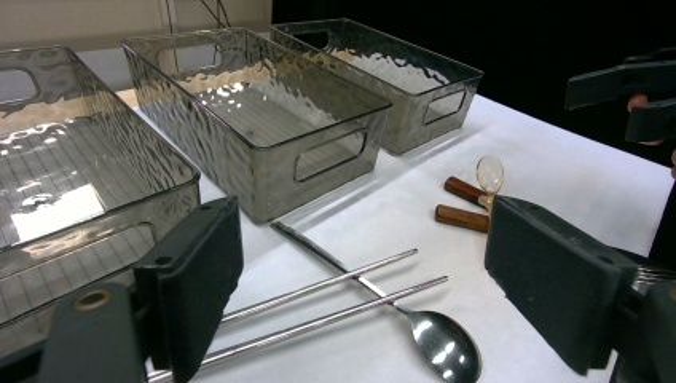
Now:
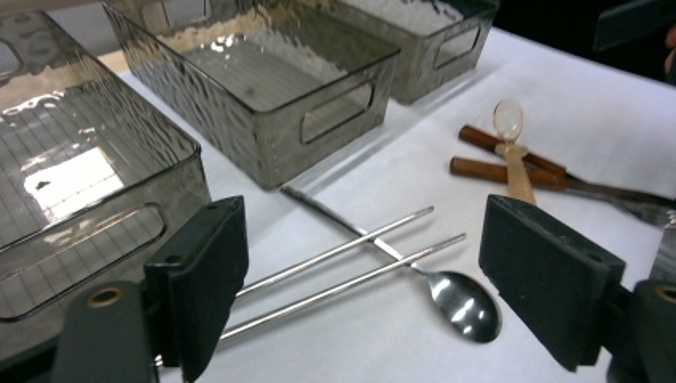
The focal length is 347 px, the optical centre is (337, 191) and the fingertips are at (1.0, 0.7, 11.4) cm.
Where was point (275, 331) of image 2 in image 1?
[254, 362]
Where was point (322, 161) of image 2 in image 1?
[313, 201]
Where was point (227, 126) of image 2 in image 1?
[225, 161]
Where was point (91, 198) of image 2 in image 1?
[83, 220]
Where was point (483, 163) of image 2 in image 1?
[467, 212]
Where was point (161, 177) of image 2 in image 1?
[158, 199]
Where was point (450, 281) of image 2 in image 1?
[431, 322]
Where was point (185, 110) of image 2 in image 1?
[187, 145]
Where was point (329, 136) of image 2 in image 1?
[321, 177]
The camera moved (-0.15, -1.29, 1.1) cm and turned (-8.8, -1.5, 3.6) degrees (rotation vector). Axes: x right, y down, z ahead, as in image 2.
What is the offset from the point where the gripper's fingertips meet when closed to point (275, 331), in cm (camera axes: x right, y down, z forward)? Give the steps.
Match in image 1: (254, 362)
Lens distortion: small
With the camera's turn undone = (254, 362) rotated by (8.8, 1.5, -3.6) degrees = (277, 303)
Shift in y = 303 - 331 = -28 px
Pixels from centre = 303 - 191 = 112 px
Depth = (focal length * move down - pixels from centre * move ahead) / shift = (347 * (-1.29) - 112 * 1.1) / (-28) = (-447.63 - 123.2) / (-28) = -570.83 / (-28) = 20.4 cm
Right of the camera = (x - centre x) * depth / focal length = (275 - 337) * 20.4 / 347 = -3.6 cm
Down from the camera = (y - centre y) * depth / focal length = (331 - 191) * 20.4 / 347 = 8.2 cm
From the fingertips = (right, down, depth) - fingertips = (-3.6, 8.2, 20.4) - (1.0, 0.7, 11.4) = (-4.6, 7.5, 9.0) cm
Between the fingers? no
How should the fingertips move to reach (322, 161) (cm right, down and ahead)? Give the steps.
Match in image 1: (313, 201)
Lens distortion: small, but the shift is too small to rely on once the turn is undone
Depth by eye: about 30.7 cm
Right of the camera = (x - centre x) * depth / focal length = (322 - 337) * 30.7 / 347 = -1.3 cm
Down from the camera = (y - centre y) * depth / focal length = (161 - 191) * 30.7 / 347 = -2.7 cm
From the fingertips = (right, down, depth) - fingertips = (-1.3, -2.7, 30.7) - (1.0, 0.7, 11.4) = (-2.3, -3.4, 19.3) cm
Between the fingers? no
